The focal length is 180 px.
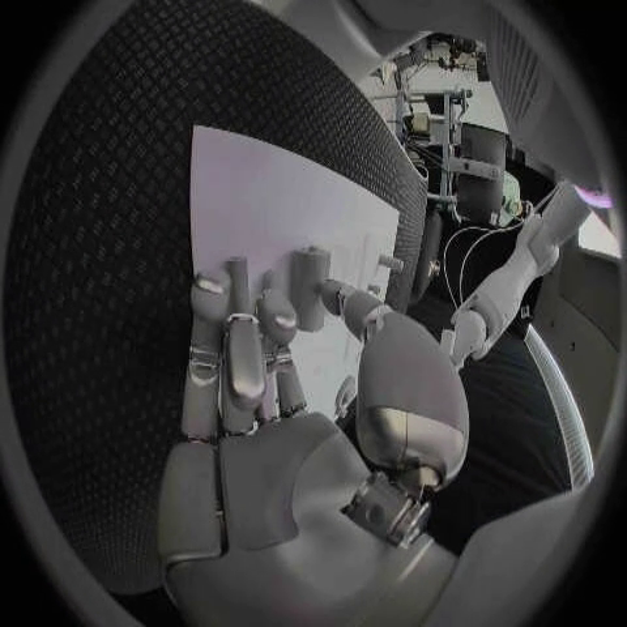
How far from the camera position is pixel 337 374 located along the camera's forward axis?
1.000 feet

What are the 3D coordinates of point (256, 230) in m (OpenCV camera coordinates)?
(-0.040, -0.050, 0.124)

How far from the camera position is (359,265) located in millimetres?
248

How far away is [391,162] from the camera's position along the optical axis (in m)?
0.258

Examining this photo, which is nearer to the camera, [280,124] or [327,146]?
[280,124]

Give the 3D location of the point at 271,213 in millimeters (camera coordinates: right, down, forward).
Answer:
(-30, -63, 128)

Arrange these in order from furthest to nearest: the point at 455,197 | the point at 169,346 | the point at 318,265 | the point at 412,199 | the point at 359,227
the point at 455,197 → the point at 412,199 → the point at 359,227 → the point at 318,265 → the point at 169,346

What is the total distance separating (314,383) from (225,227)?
0.202m

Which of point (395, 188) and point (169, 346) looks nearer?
point (169, 346)

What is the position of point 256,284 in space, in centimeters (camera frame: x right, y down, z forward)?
(-4.3, -1.9, 13.8)

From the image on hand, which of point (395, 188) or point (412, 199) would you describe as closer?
point (395, 188)

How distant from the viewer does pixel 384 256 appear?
0.275m

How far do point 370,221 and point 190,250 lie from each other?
0.770 feet

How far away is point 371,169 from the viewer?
21.8 centimetres

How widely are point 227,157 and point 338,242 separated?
0.140 meters

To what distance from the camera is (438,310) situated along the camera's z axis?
6.689 feet

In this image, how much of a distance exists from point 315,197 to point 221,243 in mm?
96

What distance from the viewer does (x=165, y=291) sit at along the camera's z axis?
92 mm

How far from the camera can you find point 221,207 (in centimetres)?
10.0

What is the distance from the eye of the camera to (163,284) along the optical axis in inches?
3.55

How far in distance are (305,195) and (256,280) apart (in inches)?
2.97

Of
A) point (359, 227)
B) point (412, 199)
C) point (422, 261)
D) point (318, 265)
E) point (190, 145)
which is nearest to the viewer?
point (190, 145)

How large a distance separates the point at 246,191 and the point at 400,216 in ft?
1.191
